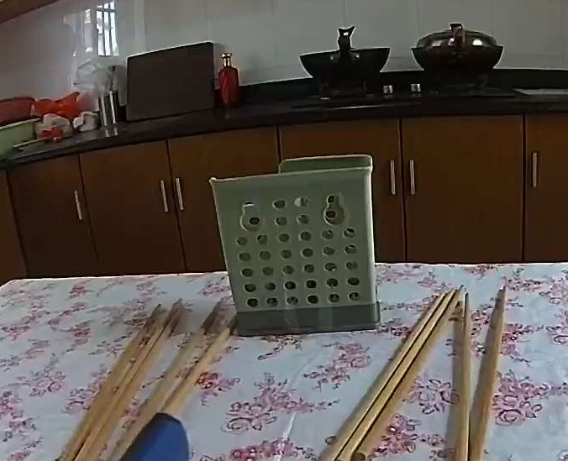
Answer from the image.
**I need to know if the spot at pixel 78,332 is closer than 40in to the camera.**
Yes

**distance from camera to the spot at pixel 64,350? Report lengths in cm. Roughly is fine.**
Approximately 46cm.

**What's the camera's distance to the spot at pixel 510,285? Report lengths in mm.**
Somewhere near 476mm.

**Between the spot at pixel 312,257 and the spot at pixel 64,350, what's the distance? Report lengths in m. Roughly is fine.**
About 0.26m, straight-line.

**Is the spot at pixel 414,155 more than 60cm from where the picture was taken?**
Yes

